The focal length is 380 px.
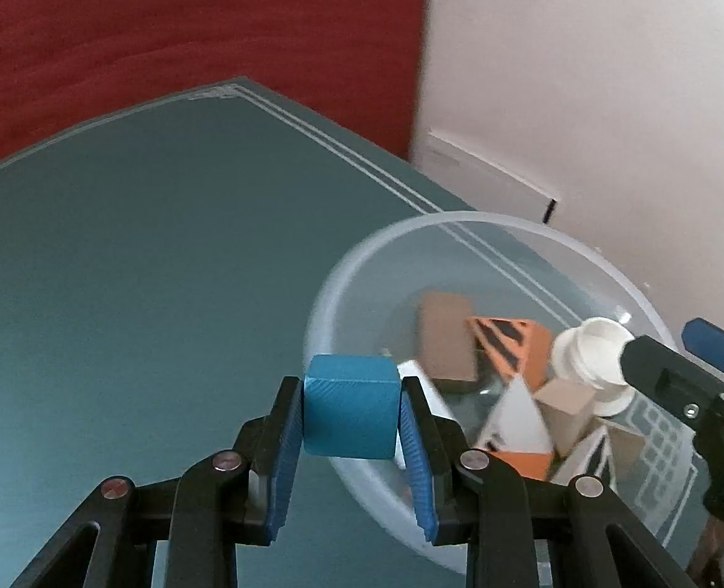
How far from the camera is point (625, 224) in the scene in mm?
759

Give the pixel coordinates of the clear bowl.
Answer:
(484, 221)

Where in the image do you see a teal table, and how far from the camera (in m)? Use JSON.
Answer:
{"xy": [72, 286], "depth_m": 0.192}

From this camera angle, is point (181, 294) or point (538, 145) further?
point (538, 145)

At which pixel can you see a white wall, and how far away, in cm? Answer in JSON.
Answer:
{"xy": [633, 37], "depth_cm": 51.8}

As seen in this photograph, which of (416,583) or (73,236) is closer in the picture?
(416,583)

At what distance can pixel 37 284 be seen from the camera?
19.0cm

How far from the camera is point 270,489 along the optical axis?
7.5 centimetres

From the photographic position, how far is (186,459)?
0.14m

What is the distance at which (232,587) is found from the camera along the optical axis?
2.02 inches

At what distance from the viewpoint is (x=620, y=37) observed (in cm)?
54.3

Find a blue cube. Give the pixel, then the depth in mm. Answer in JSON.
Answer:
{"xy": [350, 406], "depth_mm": 120}

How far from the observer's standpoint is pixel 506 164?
947 mm

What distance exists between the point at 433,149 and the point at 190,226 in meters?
1.00

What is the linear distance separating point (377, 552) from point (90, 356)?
0.548ft

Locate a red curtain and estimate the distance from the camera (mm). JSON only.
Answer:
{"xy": [135, 5], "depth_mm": 327}

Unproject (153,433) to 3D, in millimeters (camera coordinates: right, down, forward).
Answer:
(-90, 62, 142)

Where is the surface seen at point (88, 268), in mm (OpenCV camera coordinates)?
(-177, -15, 203)

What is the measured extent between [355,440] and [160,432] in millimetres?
87

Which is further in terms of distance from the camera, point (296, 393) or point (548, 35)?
point (548, 35)

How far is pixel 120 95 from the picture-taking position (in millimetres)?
403

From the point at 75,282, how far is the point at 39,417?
9.4cm
